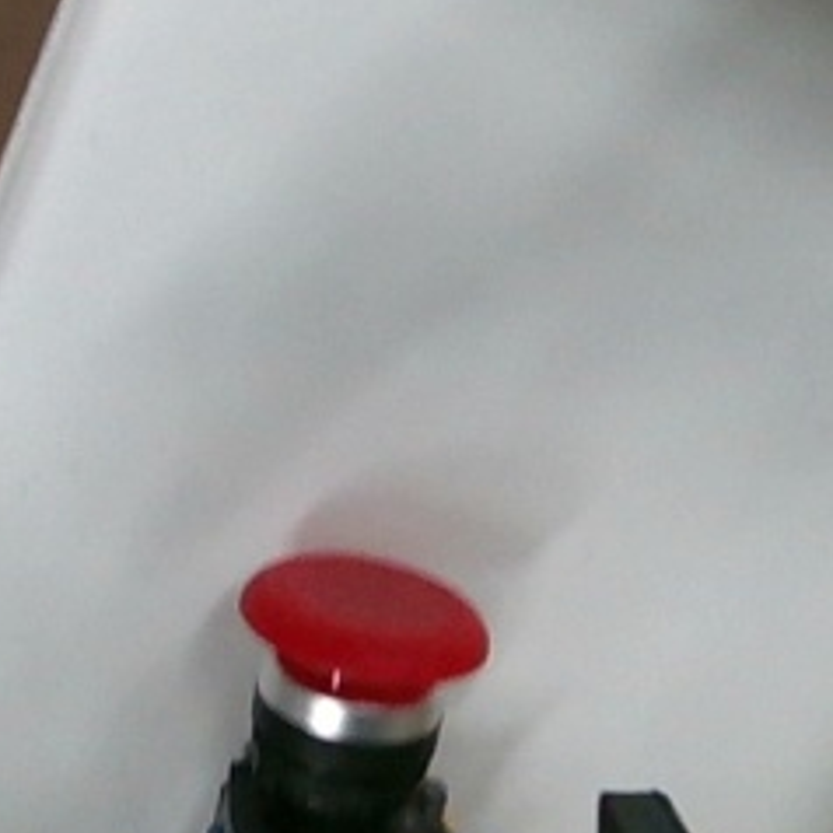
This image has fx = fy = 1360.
the red button at pixel column 369, row 631 size along longest axis = 44 millimeters.
the red button at pixel column 369, row 631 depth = 233 millimeters.
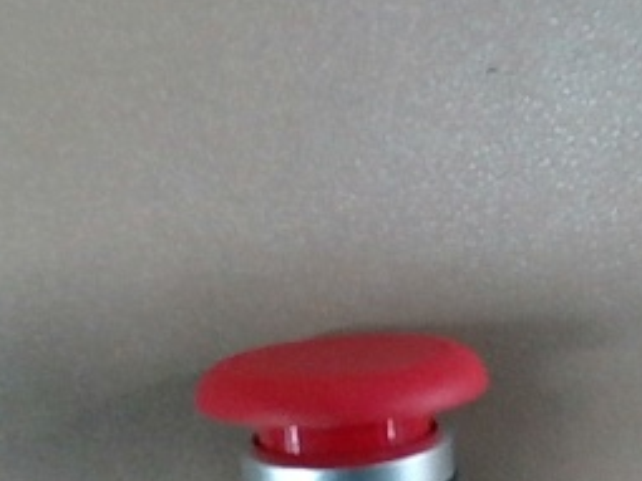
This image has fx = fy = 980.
the red button at pixel column 331, row 399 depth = 127 millimeters.
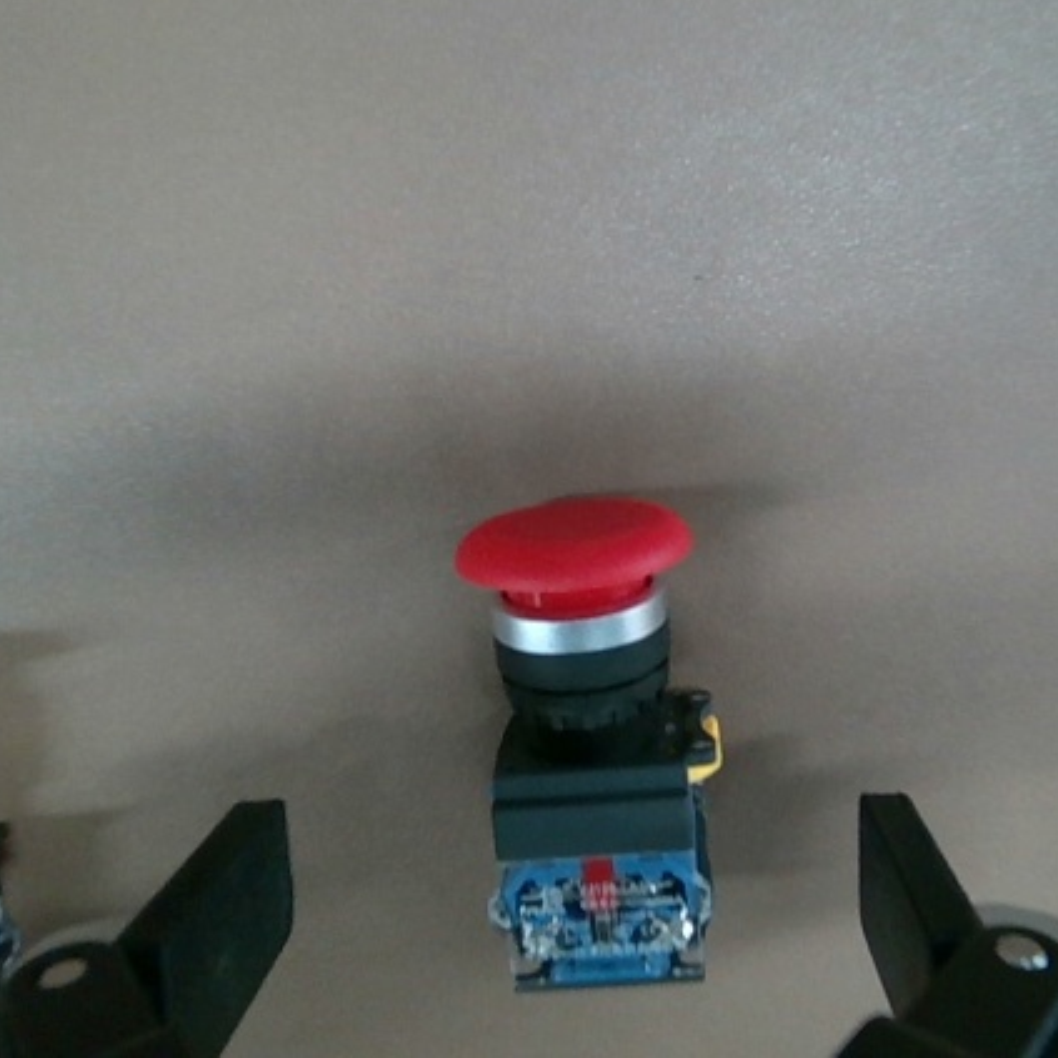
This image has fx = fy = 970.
the red button depth = 155 millimeters.
